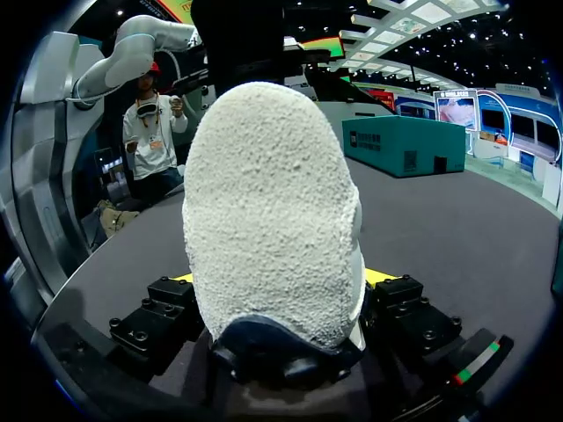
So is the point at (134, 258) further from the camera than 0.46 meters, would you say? No.
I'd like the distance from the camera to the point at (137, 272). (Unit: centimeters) 15.8 centimeters.
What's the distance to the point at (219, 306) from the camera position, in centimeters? 5.3 centimeters.
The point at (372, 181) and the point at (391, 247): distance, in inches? 9.1 inches.
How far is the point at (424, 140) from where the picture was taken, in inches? 12.9 inches.
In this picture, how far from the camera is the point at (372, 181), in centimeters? 36.3 centimeters.
